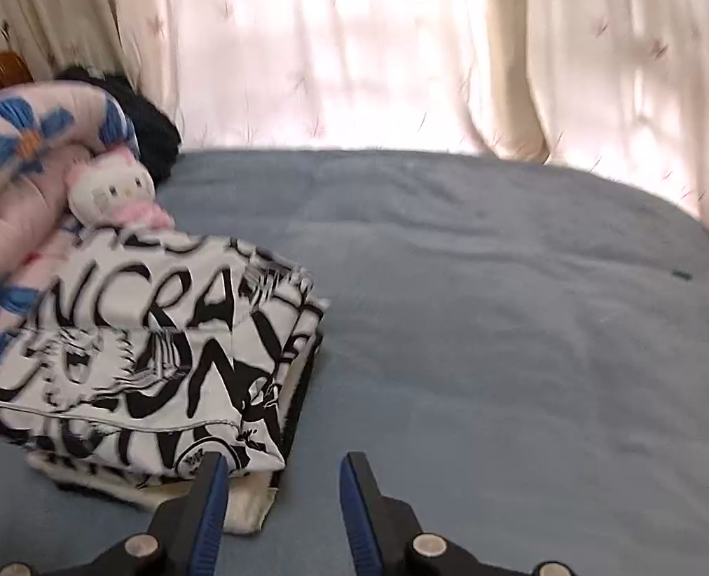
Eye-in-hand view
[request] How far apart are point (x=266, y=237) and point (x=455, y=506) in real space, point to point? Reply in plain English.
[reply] About 52.8 cm.
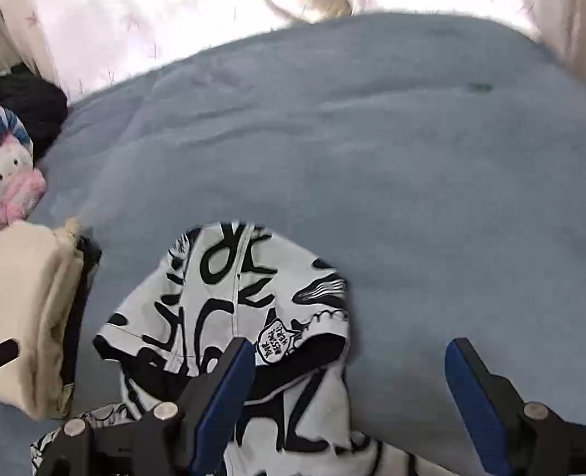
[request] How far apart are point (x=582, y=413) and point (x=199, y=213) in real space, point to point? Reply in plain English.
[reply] About 51.5 cm.
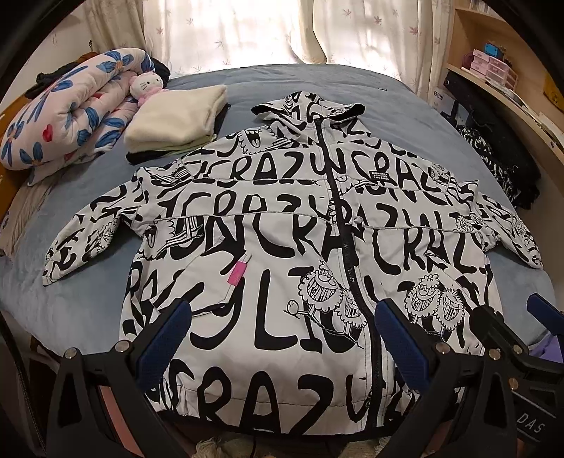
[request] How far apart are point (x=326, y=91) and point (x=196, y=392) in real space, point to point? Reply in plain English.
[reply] About 90.5 cm.
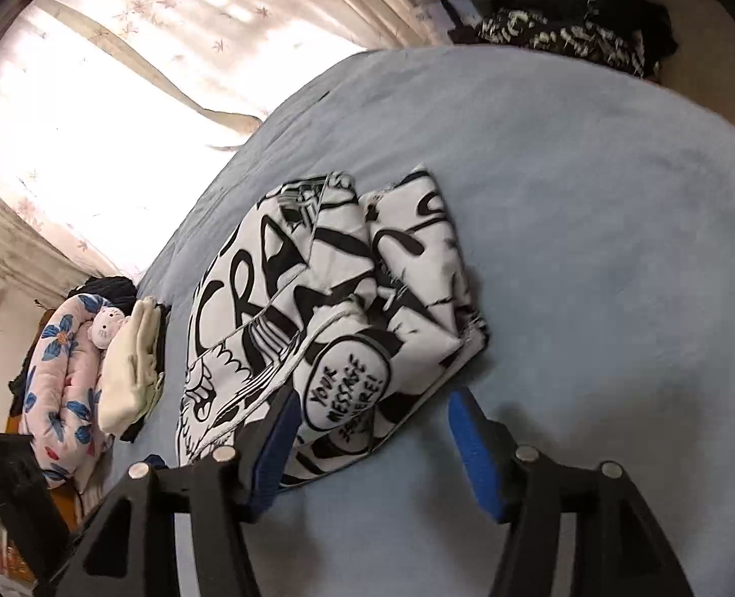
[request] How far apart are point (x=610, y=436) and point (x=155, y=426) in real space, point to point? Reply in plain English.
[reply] About 67.2 cm.
